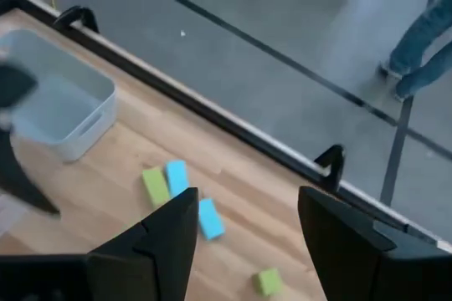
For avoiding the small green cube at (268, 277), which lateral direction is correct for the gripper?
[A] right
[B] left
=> B
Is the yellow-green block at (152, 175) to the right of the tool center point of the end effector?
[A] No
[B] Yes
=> A
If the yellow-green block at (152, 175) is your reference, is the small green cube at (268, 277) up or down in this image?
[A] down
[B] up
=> A
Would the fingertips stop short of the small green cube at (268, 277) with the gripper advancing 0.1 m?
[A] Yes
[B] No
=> A
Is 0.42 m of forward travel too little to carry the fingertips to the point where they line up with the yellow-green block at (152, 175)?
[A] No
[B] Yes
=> A
